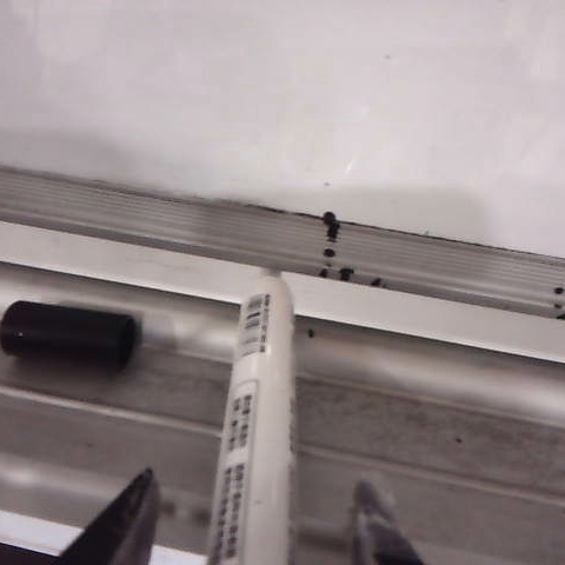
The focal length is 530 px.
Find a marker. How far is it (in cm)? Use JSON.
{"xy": [253, 436], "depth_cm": 10.3}
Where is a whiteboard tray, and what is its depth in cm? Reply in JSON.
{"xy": [484, 399], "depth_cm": 14.9}
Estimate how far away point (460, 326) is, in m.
0.153
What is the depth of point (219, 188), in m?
0.148
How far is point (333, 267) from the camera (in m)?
0.150
